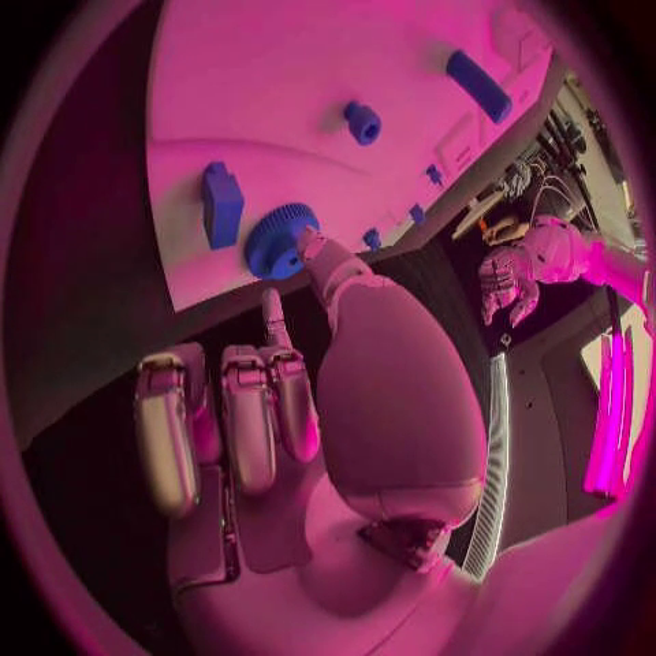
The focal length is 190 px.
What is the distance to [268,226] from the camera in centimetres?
10.6

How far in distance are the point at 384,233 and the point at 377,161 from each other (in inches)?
6.78

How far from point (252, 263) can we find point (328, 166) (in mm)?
72

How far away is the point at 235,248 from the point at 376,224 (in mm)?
186

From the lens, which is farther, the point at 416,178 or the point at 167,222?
the point at 416,178

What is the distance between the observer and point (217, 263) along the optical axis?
0.374ft

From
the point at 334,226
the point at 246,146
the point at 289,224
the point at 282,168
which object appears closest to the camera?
the point at 246,146

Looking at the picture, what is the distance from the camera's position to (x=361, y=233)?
0.223 meters

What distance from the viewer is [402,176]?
0.154 meters

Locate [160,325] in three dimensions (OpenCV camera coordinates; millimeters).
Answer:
(-142, -1, 124)

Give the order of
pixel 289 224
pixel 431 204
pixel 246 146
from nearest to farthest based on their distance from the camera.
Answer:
pixel 246 146
pixel 289 224
pixel 431 204

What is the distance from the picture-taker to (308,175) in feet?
0.320

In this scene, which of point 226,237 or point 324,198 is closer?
point 226,237

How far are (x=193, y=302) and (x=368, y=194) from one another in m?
0.172

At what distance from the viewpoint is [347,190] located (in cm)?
13.2

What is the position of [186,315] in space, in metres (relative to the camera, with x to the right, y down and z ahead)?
(-0.126, -0.010, 0.143)

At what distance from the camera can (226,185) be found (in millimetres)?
58

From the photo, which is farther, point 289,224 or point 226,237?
point 289,224

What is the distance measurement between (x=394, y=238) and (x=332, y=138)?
0.296m

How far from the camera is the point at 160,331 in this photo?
0.129m

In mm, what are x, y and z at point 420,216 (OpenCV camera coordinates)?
(151, -139, 244)

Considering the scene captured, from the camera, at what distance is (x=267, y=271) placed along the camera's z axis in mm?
130

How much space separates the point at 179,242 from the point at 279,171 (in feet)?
0.204
